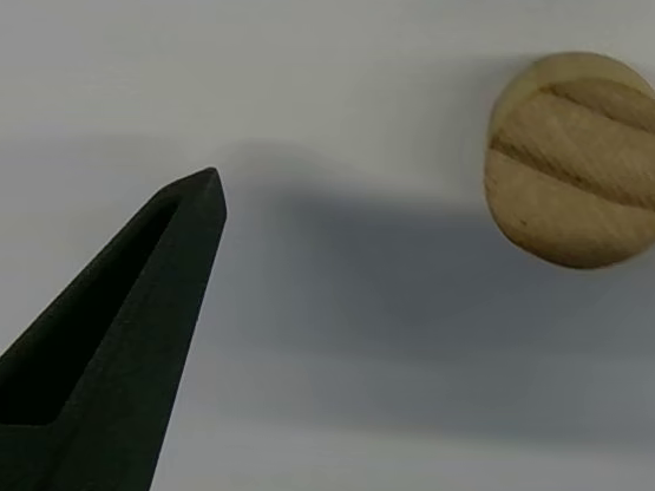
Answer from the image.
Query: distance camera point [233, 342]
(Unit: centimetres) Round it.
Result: Maybe 18 cm.
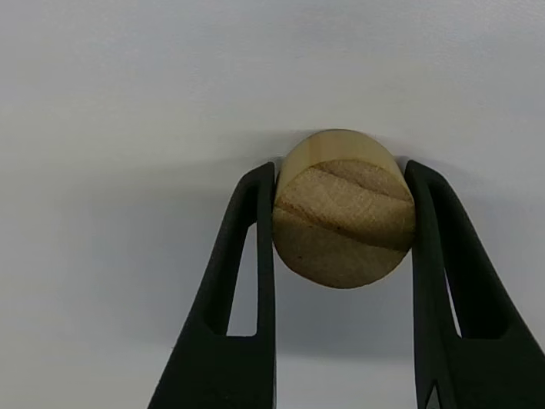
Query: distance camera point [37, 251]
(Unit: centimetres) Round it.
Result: Maybe 16 cm.
